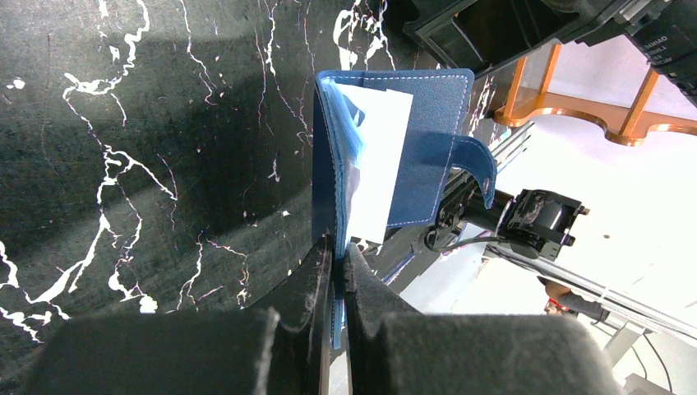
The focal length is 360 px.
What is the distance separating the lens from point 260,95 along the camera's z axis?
190 millimetres

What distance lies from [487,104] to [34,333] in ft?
1.631

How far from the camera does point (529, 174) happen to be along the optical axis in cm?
75.7

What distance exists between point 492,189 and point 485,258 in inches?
29.67

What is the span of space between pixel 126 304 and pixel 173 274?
0.082 ft

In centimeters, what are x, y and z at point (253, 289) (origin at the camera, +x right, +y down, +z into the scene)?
(-6.1, 6.1, 24.6)

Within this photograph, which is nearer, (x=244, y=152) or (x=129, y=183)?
(x=129, y=183)

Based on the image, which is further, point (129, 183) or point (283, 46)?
point (283, 46)

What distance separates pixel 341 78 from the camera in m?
0.157

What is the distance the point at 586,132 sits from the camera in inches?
25.66

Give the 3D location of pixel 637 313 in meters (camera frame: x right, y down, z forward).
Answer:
(0.592, 0.226, 0.703)

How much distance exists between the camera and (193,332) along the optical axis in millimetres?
33

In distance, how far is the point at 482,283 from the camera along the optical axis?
980 millimetres

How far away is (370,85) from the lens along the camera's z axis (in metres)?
0.165

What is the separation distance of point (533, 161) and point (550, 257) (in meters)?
0.351

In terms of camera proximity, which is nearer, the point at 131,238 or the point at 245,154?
the point at 131,238

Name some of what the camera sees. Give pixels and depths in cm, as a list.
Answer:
- white card [380,157]: 15.4 cm

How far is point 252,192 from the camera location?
0.697 feet
